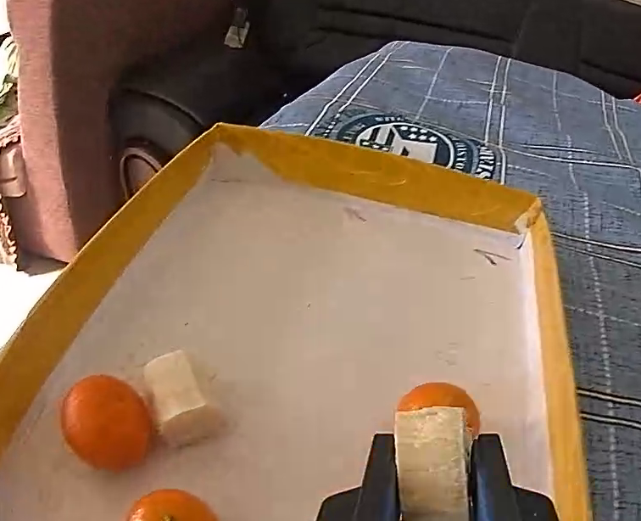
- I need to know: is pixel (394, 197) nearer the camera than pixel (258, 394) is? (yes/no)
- no
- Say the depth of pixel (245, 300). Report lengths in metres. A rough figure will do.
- around 0.28 m
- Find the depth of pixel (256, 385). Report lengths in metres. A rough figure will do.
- around 0.23 m
